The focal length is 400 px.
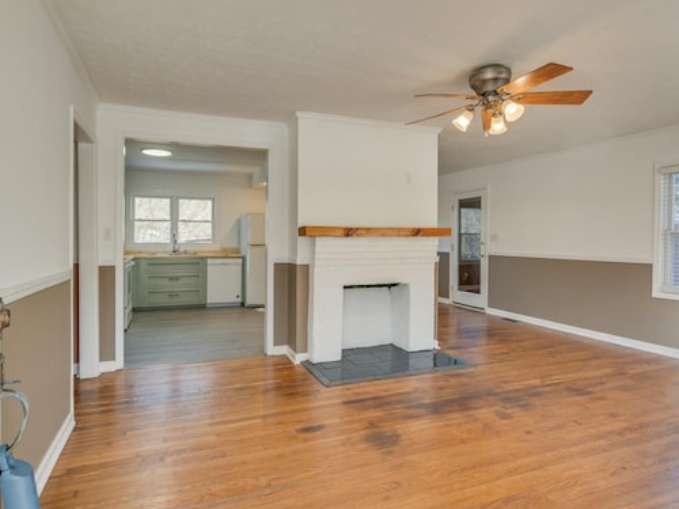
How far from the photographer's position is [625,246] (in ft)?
15.7

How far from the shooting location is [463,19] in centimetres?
221

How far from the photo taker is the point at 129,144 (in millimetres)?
4947

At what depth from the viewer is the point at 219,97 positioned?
3.25 metres

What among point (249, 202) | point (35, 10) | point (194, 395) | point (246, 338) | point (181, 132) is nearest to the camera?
point (35, 10)

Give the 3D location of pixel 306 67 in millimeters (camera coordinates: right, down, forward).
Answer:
(-239, -1295, 2749)

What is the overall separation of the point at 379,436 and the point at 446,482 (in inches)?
20.5

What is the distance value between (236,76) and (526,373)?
11.4 feet

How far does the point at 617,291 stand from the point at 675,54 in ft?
9.68

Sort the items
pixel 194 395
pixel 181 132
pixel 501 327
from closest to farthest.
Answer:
pixel 194 395 → pixel 181 132 → pixel 501 327

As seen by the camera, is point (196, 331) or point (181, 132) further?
point (196, 331)

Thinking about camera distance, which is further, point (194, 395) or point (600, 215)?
point (600, 215)

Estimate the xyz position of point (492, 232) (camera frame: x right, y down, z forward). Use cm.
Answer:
(238, -34, 647)

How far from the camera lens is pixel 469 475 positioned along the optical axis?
2.08m

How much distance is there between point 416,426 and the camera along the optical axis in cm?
260

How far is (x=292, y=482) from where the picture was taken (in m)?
1.96

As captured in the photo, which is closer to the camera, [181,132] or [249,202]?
[181,132]

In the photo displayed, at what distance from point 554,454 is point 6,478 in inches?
99.6

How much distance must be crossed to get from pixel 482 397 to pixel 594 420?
0.70 meters

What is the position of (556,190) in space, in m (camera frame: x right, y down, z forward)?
(2.87, -0.85, 5.53)

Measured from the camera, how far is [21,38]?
1630 mm

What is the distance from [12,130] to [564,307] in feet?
19.2

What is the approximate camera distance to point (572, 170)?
5334mm
